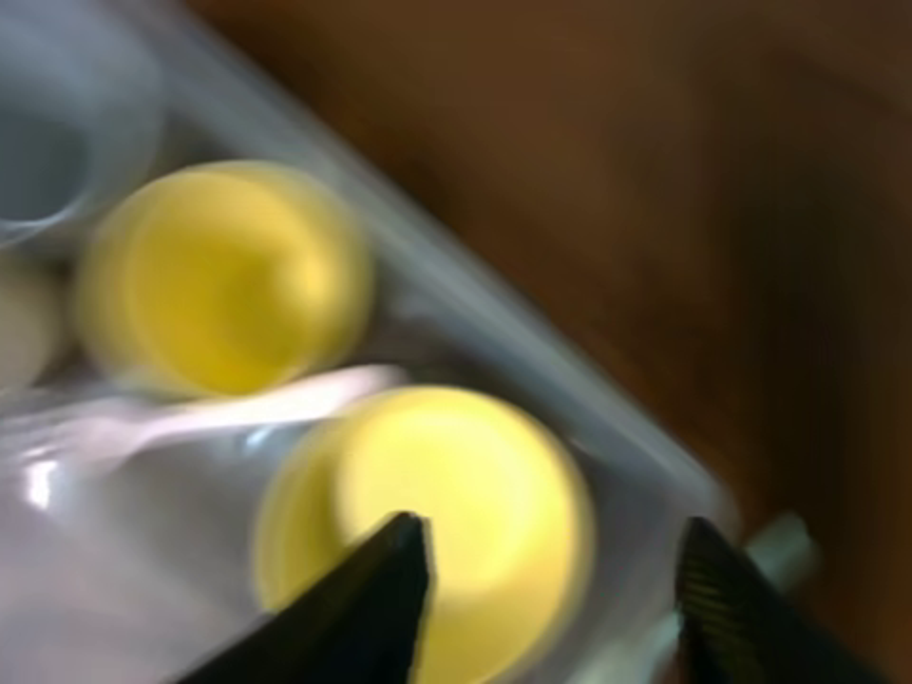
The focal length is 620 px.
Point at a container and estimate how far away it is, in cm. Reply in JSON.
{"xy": [97, 567], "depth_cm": 26.5}
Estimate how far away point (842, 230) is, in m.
0.361
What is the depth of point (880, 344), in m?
0.365
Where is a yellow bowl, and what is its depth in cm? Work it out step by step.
Location: (439, 455)
Endpoints: (290, 459), (579, 599)
Apparent size = sqrt((579 - 290)**2 + (599 - 459)**2) = 321 px
Physical size ~ 13.1 cm
Depth = focal length * physical size / apparent size = 620 * 13.1 / 321 = 25.3 cm
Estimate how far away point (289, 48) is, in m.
0.292
